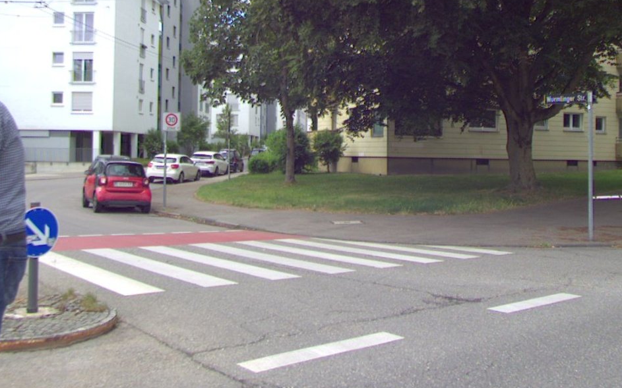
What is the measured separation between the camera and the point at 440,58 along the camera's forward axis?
19830mm

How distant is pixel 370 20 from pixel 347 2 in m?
0.74

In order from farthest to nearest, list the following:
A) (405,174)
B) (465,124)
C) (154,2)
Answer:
1. (154,2)
2. (405,174)
3. (465,124)

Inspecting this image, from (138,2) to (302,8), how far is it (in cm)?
3795

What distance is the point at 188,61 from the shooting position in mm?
29000

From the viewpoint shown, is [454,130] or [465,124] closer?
[465,124]

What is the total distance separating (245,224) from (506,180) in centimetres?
1550

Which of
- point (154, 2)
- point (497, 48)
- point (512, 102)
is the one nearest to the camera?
point (497, 48)

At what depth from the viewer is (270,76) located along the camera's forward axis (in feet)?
88.5

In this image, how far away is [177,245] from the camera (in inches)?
452

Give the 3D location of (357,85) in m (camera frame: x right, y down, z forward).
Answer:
(1.55, -3.52, 21.93)

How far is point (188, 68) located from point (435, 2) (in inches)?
619

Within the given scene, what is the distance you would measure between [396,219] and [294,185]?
9.65m

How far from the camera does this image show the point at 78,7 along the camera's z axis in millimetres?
46626

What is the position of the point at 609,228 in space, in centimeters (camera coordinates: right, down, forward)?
(668, 73, 1498)

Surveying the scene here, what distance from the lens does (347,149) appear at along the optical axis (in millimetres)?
35970

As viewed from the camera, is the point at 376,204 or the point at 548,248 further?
the point at 376,204

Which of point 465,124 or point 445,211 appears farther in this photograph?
point 465,124

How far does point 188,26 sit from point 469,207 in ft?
52.9

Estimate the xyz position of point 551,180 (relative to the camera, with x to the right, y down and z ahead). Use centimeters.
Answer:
(1018, -58, 2815)

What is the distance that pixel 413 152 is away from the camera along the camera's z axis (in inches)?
1278

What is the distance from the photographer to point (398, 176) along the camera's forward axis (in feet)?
98.0

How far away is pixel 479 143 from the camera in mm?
34003
